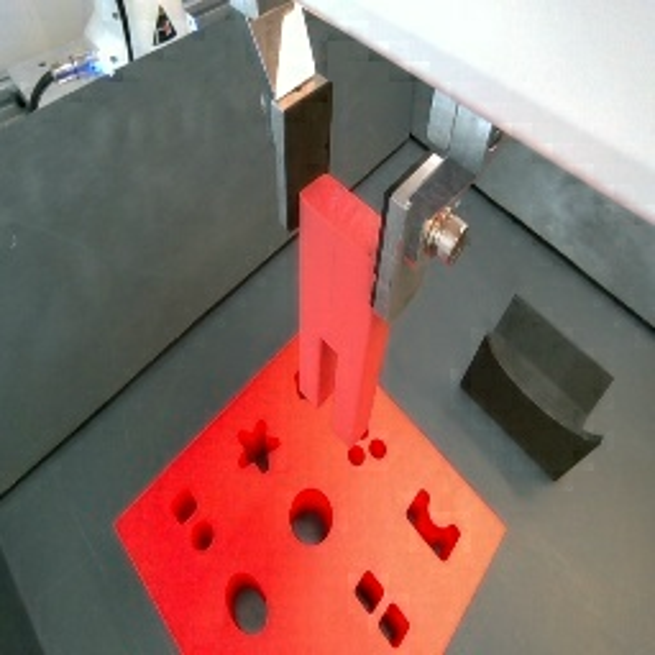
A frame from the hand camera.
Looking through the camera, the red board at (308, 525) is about 36.7 cm away.
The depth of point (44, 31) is 68.5 cm.
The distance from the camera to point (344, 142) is 54.8 cm.
